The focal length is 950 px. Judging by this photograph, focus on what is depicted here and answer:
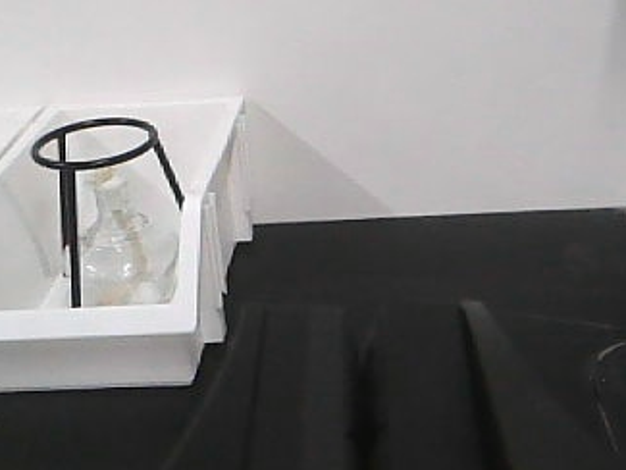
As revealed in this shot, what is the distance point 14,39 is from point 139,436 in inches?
13.28

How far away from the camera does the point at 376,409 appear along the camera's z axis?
0.095m

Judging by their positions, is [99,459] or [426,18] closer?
[99,459]

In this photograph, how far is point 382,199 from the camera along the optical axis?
0.779 m

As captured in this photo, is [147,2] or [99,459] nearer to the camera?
[99,459]

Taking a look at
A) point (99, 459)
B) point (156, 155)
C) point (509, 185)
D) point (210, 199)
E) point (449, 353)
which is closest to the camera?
point (449, 353)

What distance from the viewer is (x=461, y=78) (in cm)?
72.6

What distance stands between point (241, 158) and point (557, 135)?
248 millimetres

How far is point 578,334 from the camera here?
0.620 meters

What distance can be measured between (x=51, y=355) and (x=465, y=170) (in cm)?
34.5

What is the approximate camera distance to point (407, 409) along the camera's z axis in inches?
3.74

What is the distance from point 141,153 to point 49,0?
183 mm

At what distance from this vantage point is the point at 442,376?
10.0 centimetres

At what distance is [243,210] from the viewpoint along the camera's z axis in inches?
29.58

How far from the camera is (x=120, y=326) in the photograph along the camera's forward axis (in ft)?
1.857

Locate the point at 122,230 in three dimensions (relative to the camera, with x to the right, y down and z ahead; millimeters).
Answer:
(-129, -4, 660)

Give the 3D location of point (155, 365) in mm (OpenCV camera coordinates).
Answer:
(-95, 78, 599)

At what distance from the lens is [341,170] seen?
2.525 feet

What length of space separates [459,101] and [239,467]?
0.671 meters

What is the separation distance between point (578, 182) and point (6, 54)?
18.10 inches

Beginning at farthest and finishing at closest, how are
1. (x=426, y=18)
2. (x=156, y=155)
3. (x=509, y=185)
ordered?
(x=509, y=185) > (x=426, y=18) > (x=156, y=155)

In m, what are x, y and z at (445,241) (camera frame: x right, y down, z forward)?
(0.102, 0.005, 0.738)

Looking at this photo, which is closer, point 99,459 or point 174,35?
point 99,459
